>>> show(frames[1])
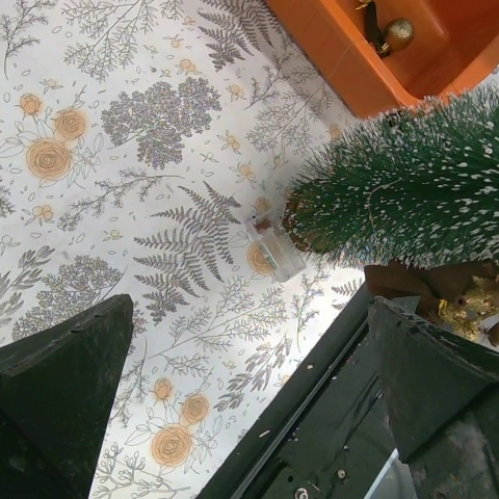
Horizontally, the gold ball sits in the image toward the right.
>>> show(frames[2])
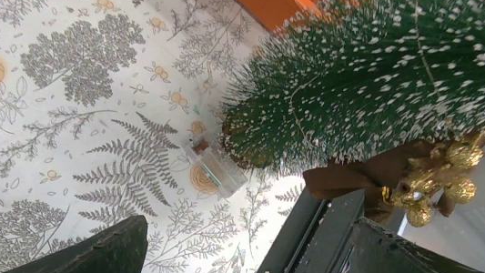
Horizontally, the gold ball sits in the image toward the right.
